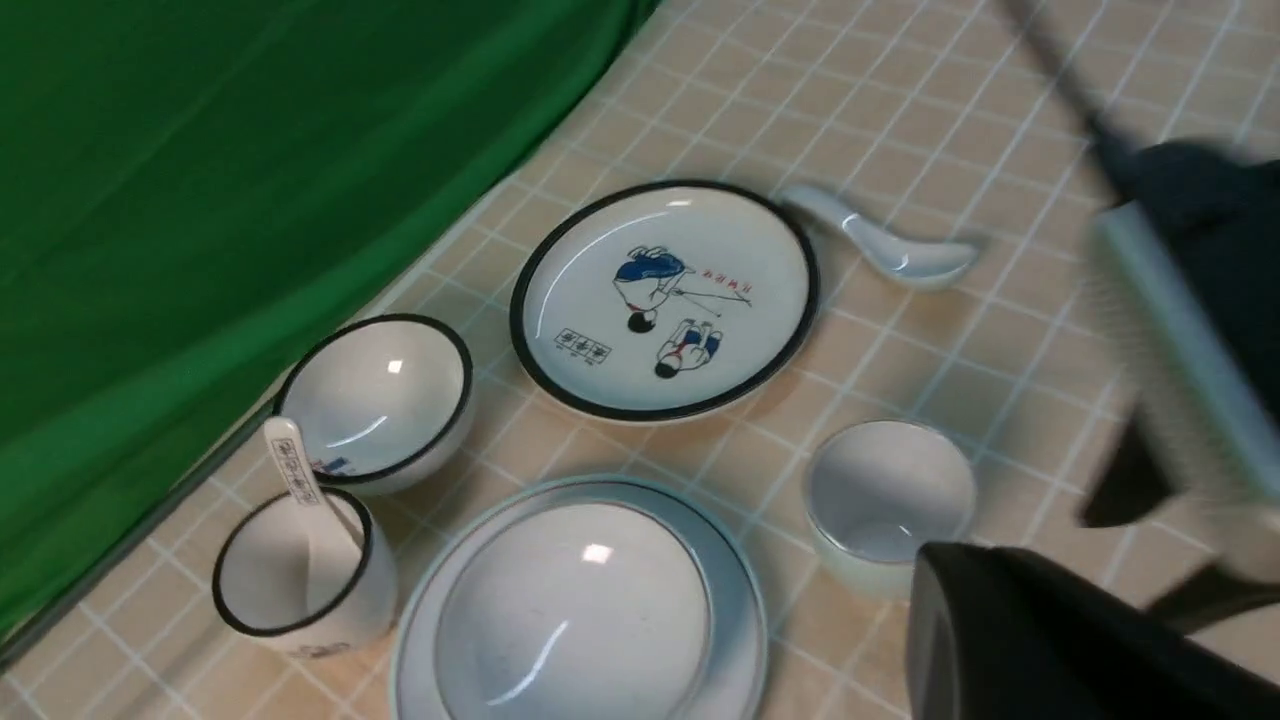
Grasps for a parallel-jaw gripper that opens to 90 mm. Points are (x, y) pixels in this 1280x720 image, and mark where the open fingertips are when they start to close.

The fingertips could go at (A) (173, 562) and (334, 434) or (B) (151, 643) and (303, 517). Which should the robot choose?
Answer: A

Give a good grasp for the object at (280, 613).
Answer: [[259, 666], [396, 522]]

